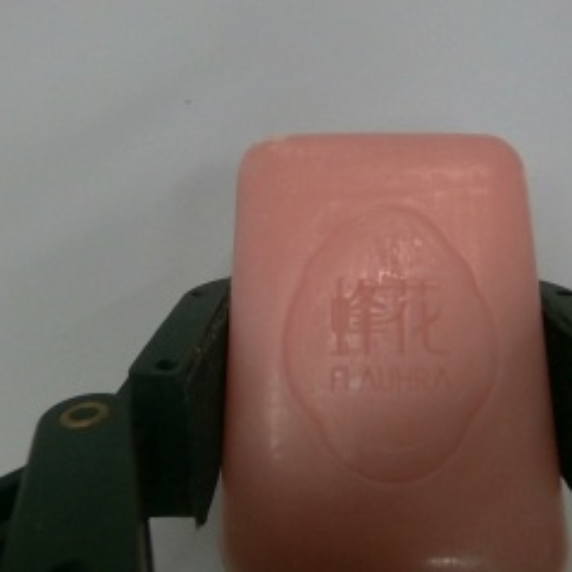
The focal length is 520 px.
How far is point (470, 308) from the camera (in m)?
0.075
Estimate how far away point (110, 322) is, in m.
0.116
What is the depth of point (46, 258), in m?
0.121
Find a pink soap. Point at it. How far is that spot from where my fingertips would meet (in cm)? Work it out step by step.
Where the fingertips would meet: at (366, 320), depth ≈ 11.4 cm
Pink soap: at (389, 456), depth ≈ 7.1 cm
Forward = object depth − fingertip depth = 7.1 − 11.4 = -4.3 cm
Right of the fingertips ≈ 0.0 cm
Down from the fingertips ≈ 1.6 cm
Total distance = √(forward² + right² + down²) = √((-4.3)² + 0.0² + 1.6²) = 4.6 cm
